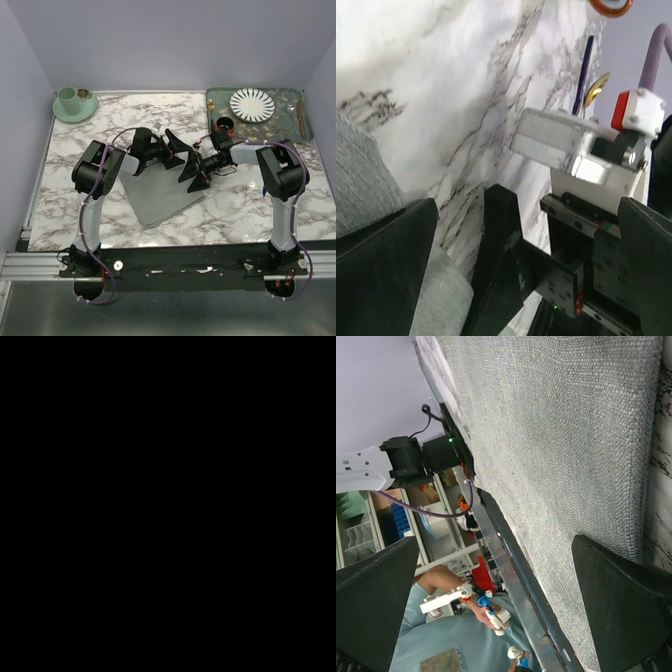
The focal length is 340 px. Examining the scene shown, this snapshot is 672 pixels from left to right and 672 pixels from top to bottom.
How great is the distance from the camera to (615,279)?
0.181 metres

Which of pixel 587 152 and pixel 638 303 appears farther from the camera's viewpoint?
pixel 587 152

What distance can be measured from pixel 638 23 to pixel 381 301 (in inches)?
24.34

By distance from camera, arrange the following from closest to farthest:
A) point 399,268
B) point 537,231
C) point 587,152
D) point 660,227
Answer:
point 660,227, point 399,268, point 587,152, point 537,231

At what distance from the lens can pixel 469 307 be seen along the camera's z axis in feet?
0.719

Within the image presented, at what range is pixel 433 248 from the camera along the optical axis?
16.5cm

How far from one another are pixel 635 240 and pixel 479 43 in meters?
0.119

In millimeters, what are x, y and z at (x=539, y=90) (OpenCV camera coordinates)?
(30, -66, 286)

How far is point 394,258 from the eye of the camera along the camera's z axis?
11.8 cm

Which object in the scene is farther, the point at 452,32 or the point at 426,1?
the point at 452,32

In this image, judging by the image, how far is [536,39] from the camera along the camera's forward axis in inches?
9.93

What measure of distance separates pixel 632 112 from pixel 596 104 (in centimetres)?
54.8

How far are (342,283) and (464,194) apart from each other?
10.6 centimetres

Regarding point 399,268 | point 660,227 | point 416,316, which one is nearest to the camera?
point 660,227

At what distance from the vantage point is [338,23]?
0.315 ft

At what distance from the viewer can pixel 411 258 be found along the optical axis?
0.133m

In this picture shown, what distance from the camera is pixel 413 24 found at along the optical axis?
0.124 m

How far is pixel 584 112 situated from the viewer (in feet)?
1.734

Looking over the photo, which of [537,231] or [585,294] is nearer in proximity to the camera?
[585,294]

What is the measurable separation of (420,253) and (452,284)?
5.6cm

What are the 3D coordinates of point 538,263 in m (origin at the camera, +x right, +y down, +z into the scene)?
(0.024, 0.067, 0.238)

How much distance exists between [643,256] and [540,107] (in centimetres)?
20.4

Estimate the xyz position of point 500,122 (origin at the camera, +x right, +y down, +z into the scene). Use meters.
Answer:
(-0.002, -0.029, 0.221)
